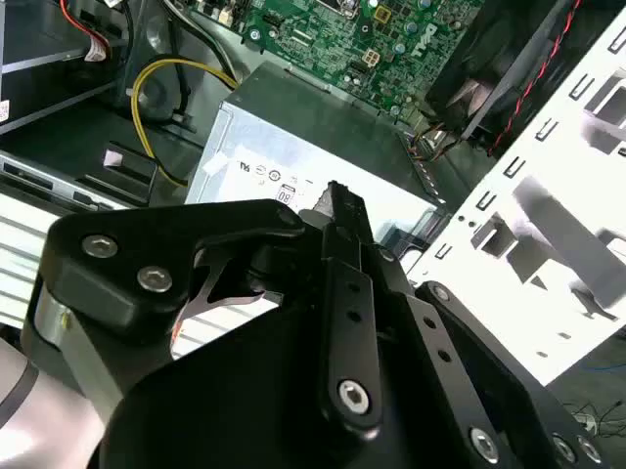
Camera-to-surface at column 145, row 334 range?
approximately 7.4 cm
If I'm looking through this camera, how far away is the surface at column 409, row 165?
approximately 26.8 cm
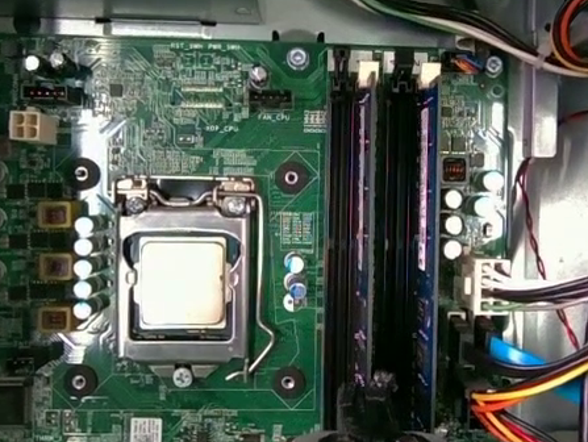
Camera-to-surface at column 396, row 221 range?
approximately 18.4 cm
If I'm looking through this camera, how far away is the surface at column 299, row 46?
approximately 18.9 cm
